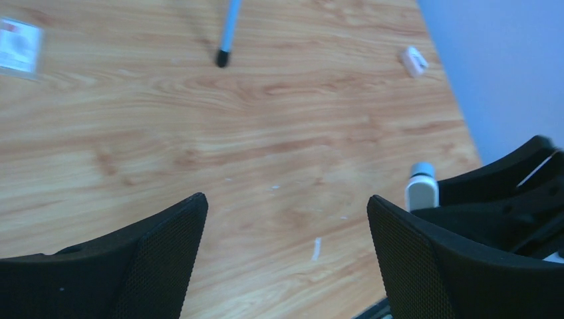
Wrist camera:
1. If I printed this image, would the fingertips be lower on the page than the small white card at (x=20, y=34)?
Yes
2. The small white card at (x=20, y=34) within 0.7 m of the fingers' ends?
Yes
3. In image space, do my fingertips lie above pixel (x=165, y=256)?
Yes
